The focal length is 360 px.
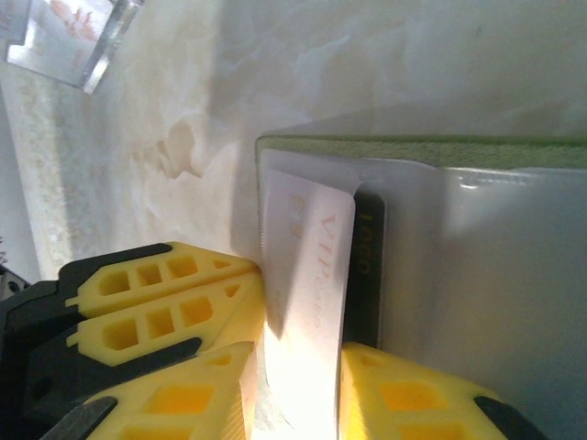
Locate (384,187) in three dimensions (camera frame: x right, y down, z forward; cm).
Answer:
(2.4, -1.0, 9.5)

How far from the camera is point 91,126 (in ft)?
0.874

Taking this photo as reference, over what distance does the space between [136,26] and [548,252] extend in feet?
0.681

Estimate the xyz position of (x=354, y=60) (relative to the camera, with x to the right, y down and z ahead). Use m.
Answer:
(0.017, -0.045, 0.099)

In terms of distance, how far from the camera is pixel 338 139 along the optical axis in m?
0.106

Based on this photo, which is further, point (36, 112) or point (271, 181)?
point (36, 112)

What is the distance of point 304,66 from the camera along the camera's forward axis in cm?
11.2

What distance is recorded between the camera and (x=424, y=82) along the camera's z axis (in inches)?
3.41

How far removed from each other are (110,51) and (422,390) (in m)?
0.235

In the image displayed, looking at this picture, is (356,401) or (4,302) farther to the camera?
(4,302)

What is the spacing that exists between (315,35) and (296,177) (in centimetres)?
4.3

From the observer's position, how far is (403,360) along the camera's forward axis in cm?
7.8

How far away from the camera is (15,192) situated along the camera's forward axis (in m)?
0.592

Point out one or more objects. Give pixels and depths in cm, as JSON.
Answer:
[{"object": "dark card", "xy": [369, 261], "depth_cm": 10.0}]

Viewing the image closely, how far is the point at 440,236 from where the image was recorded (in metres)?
0.082

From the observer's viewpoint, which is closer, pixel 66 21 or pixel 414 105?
pixel 414 105

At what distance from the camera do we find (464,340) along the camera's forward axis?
83 mm

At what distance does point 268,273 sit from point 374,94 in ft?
0.232
